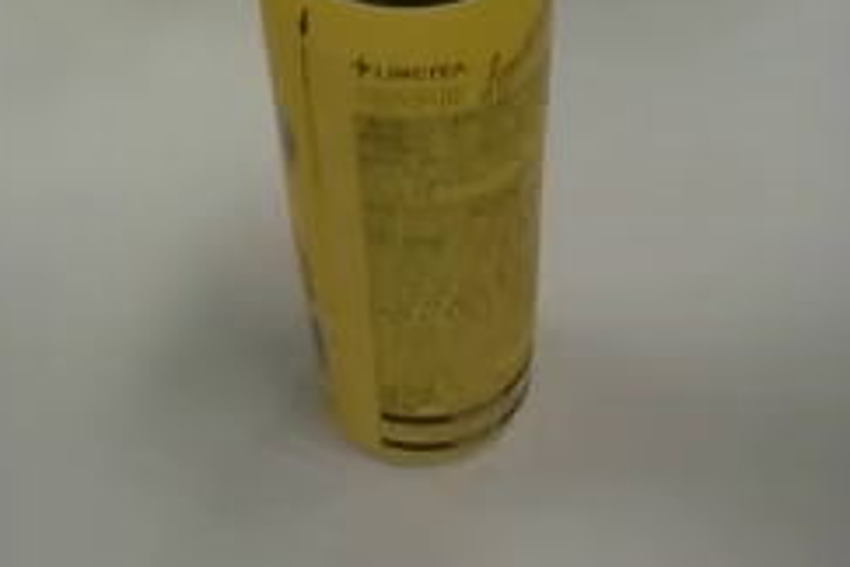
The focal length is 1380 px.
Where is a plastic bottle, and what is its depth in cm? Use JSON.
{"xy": [407, 8], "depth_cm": 26.7}
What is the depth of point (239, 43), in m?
0.499
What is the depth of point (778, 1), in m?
0.520
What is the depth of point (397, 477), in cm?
39.7
